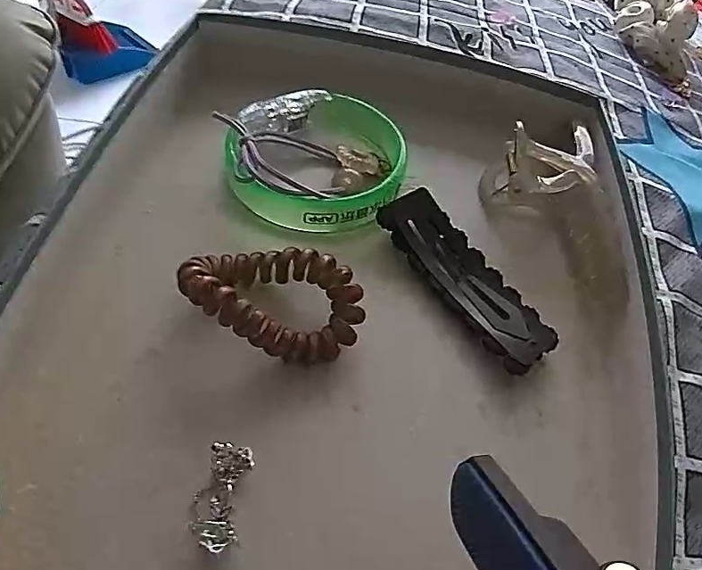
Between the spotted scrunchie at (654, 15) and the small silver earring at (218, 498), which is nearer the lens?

small silver earring

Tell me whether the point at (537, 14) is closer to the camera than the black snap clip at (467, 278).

no

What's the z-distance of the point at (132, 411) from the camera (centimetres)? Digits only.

15.7

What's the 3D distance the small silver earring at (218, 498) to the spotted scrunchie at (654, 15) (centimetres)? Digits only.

46.7

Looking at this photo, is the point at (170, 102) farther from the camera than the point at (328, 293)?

yes

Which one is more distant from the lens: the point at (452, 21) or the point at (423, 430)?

point at (452, 21)

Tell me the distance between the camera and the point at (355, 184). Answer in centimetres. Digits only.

21.4

